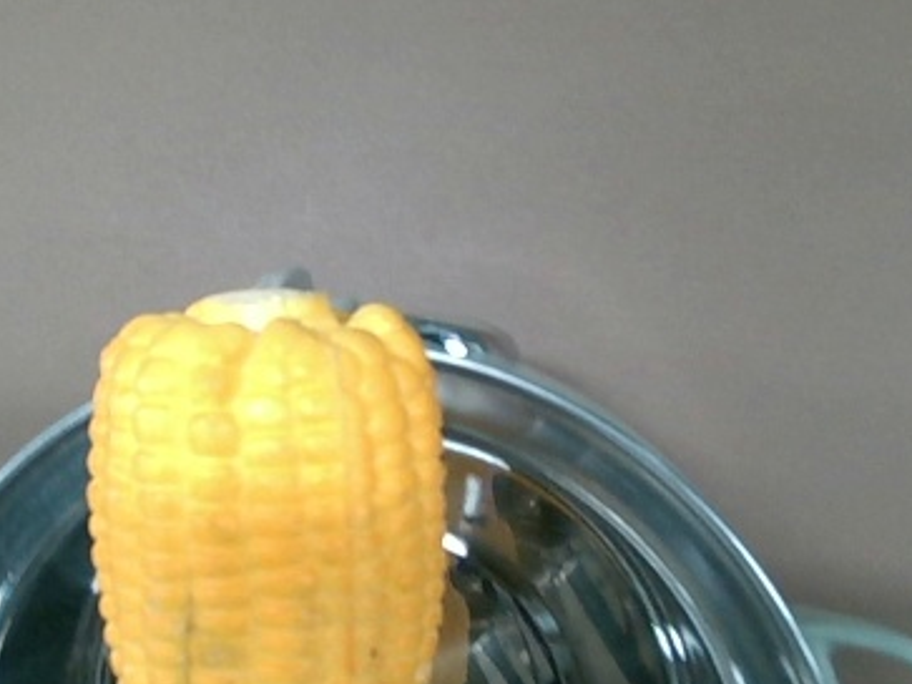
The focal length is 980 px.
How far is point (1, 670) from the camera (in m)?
0.249
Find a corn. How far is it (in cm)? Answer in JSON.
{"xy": [267, 426], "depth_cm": 12.1}
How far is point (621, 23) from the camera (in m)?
0.345
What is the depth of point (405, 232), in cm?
36.0
